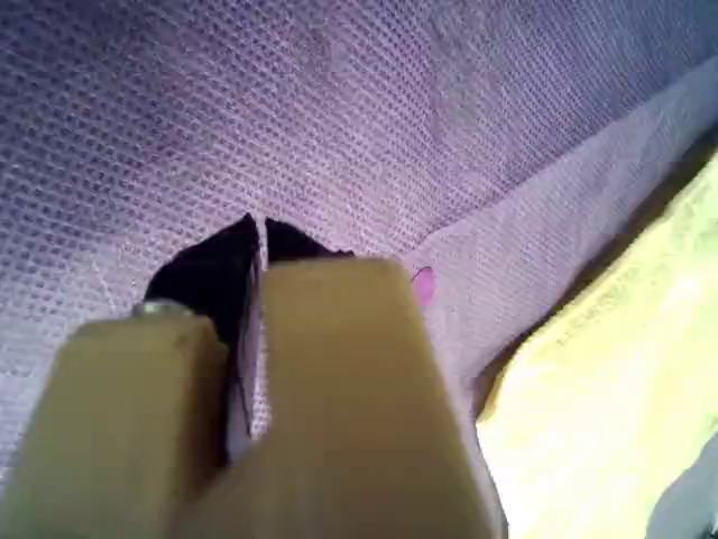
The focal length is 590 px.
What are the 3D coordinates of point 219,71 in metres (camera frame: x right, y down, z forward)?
(-0.017, -0.031, 0.090)

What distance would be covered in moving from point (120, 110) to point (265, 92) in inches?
0.90

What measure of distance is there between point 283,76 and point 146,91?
22 millimetres

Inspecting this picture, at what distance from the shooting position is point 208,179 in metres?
0.096

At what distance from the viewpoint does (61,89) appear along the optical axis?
0.261ft

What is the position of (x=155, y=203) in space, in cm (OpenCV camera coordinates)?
(-2.8, -1.2, 9.3)

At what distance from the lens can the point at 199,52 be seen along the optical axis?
0.086 m

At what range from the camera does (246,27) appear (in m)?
0.088

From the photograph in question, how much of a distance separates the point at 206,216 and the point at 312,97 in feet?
0.088

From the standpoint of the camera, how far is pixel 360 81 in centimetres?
10.3

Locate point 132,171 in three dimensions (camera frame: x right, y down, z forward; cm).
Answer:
(-3.1, -1.6, 8.9)

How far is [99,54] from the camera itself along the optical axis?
80 mm

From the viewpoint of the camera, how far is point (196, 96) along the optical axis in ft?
0.293

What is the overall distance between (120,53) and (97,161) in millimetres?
16

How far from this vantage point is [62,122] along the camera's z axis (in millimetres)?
82

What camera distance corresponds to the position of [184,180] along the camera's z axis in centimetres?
9.4

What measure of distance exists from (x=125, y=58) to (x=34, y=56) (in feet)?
0.038
